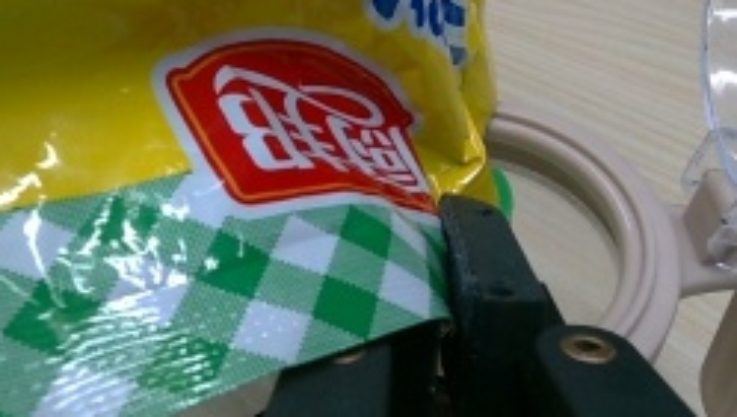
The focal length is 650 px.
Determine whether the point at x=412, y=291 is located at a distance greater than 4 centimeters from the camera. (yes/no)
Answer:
yes
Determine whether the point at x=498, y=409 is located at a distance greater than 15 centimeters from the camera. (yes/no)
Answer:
no
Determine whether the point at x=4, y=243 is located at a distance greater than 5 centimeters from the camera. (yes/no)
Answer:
yes
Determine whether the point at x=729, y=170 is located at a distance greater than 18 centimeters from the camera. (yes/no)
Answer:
no
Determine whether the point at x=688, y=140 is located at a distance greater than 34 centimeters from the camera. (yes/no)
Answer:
no
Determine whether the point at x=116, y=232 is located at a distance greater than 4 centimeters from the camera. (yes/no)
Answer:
yes
